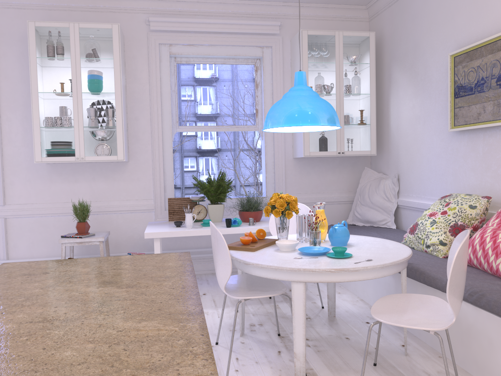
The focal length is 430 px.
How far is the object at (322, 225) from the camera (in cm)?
298.3
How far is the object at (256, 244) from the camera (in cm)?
288.7
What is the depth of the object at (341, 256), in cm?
249.1
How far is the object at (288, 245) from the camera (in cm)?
272.1
